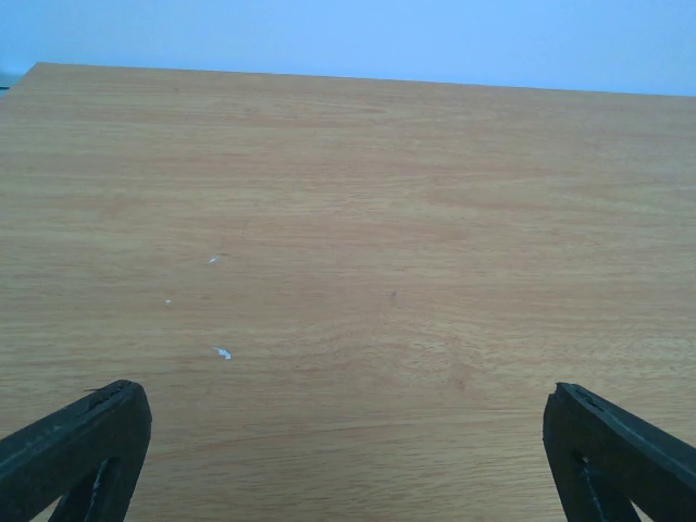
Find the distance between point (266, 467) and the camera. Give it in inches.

That's 6 in.

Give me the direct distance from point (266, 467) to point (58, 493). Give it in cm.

11 cm or so.

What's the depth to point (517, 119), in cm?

Estimated at 39 cm.

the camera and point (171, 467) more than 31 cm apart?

no

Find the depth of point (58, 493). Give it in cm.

About 7 cm from the camera.

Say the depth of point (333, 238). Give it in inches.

Its depth is about 10 in.

